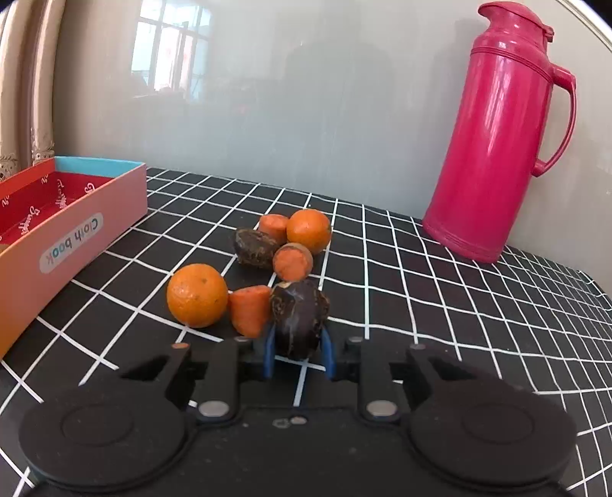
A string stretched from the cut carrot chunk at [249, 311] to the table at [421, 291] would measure 16.5 cm.
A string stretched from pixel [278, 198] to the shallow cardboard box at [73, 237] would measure 26.7 cm.
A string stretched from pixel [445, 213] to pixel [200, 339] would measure 33.7 cm.
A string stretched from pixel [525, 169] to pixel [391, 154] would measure 20.9 cm.
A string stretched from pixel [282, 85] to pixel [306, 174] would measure 15.1 cm.
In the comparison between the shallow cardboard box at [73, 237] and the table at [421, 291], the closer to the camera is the shallow cardboard box.
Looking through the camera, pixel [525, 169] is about 26.9 cm away.
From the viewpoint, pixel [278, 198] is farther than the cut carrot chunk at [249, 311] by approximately 20.6 cm.
